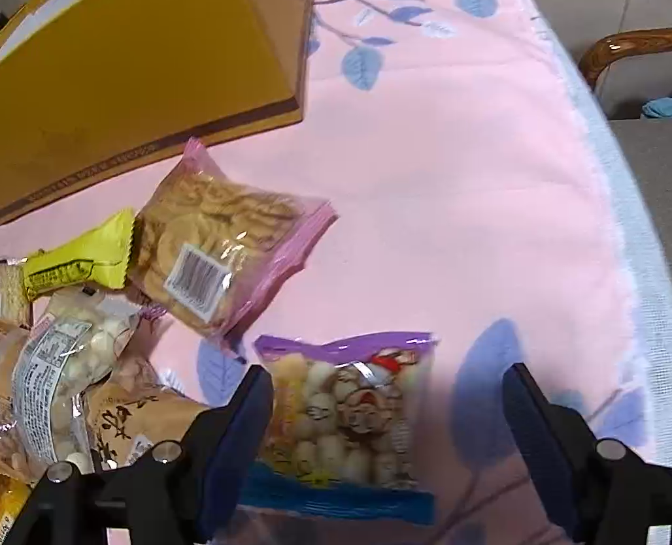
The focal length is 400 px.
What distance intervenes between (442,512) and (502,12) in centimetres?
29.5

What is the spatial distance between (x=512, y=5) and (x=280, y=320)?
0.262 metres

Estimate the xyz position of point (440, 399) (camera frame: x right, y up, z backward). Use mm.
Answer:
(38, -47, -140)

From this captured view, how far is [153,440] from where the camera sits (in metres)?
0.126

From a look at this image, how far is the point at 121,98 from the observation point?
18.3cm

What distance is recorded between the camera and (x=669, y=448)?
0.105 metres

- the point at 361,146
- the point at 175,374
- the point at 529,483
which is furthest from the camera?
the point at 361,146

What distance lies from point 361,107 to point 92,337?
0.585 ft

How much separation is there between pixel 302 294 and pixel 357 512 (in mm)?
92

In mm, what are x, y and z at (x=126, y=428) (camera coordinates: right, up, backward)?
(-80, -58, -128)

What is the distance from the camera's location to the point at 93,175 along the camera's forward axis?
24.0cm

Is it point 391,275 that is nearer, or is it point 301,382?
point 301,382

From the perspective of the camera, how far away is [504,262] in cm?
15.3

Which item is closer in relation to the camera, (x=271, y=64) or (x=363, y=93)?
(x=271, y=64)

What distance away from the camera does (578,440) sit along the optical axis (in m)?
0.068

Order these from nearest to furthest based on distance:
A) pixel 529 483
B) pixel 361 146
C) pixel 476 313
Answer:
pixel 529 483 < pixel 476 313 < pixel 361 146

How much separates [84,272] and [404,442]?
165mm

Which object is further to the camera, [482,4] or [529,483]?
[482,4]

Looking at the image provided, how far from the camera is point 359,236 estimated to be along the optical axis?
0.577 feet

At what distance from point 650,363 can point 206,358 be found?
189 millimetres

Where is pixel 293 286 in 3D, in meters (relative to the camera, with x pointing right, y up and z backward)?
(-0.019, -0.006, -0.175)

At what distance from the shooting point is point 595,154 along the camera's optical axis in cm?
16.0

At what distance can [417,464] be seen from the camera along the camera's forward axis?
0.433 ft
